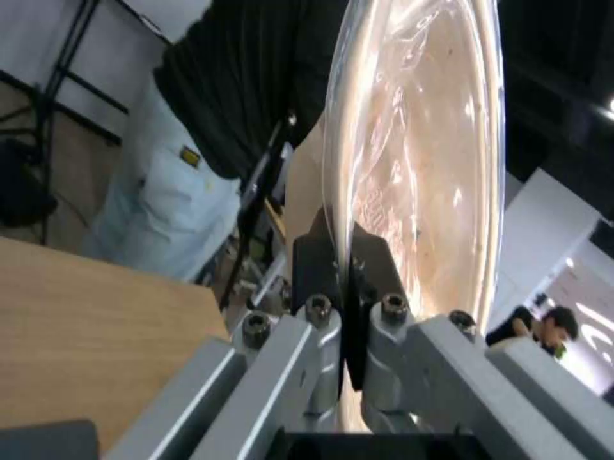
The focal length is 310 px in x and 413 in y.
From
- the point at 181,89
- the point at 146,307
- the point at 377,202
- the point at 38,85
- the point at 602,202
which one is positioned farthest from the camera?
the point at 602,202

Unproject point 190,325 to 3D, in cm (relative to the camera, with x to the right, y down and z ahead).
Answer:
(-23.5, 14.5, 63.8)

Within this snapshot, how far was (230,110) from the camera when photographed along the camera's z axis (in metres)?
0.789

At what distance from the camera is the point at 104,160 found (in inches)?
87.01

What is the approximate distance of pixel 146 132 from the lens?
81.9 centimetres

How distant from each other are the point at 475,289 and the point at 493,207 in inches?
1.47

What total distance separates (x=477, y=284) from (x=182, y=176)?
0.782m

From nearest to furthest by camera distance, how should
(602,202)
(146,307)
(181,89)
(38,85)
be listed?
(146,307)
(181,89)
(38,85)
(602,202)

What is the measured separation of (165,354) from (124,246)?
50.3cm

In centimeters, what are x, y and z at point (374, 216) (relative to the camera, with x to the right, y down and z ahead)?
(4.0, -0.7, 17.9)

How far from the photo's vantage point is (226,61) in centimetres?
75.6

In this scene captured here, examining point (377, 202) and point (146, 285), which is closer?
point (377, 202)

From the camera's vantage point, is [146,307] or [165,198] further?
[165,198]

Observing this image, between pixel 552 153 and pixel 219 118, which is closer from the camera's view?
pixel 219 118

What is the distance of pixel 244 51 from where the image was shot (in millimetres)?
731

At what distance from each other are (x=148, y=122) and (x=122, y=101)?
6.115ft

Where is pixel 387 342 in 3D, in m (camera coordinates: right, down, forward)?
(0.024, 0.024, 0.091)

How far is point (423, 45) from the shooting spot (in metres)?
0.161

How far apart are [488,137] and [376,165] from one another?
2.45 inches

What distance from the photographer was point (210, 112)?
2.606ft

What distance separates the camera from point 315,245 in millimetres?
123

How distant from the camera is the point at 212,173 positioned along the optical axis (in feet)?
2.793

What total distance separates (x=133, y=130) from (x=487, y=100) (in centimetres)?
91.0
